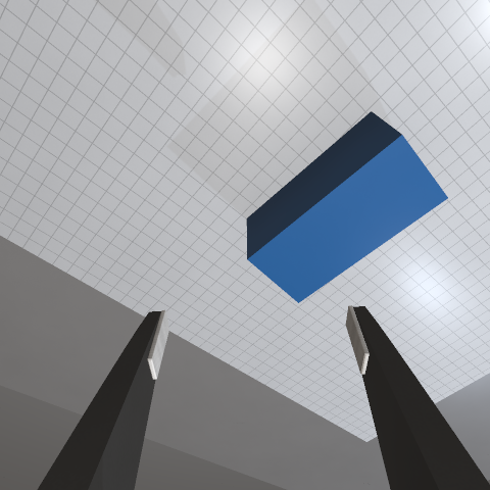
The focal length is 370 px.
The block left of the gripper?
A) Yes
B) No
B
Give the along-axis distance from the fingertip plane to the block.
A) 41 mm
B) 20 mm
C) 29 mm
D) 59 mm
A
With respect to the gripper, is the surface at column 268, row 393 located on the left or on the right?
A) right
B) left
A
